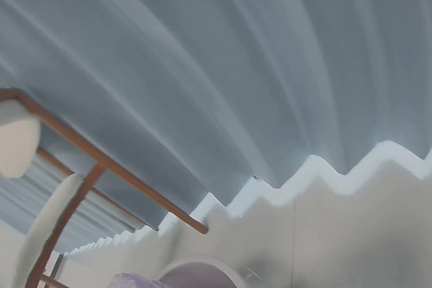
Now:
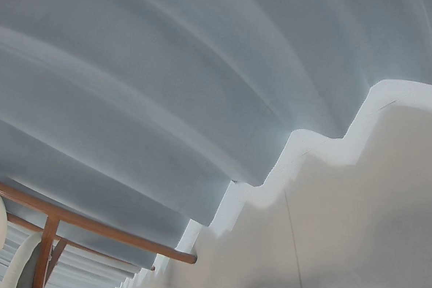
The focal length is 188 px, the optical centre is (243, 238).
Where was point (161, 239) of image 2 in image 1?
[178, 206]
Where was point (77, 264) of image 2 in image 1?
[84, 208]
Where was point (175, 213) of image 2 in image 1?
[202, 189]
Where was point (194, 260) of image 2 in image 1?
[205, 231]
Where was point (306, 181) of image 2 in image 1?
[312, 196]
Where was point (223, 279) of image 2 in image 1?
[231, 250]
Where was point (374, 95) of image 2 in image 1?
[377, 150]
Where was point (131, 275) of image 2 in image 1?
[132, 229]
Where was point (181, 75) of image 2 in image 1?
[254, 95]
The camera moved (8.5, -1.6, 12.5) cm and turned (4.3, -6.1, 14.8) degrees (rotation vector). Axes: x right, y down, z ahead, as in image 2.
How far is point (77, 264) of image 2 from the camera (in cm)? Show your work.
In image 1: (84, 208)
Lens distortion: too large to triangulate
Depth by eye ≈ 74.2 cm
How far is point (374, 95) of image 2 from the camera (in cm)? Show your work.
In image 1: (377, 150)
Lens distortion: too large to triangulate
Depth by eye ≈ 27.6 cm
